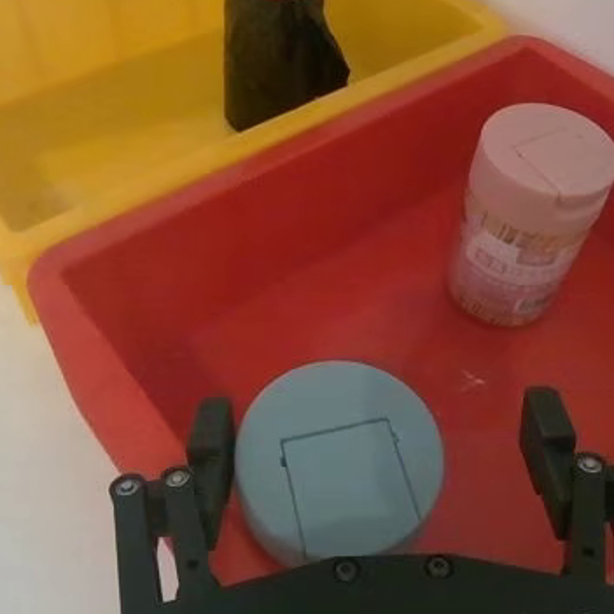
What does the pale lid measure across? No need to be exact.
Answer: 0.05 m.
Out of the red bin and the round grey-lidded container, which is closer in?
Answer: The round grey-lidded container.
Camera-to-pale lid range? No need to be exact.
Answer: 0.24 m.
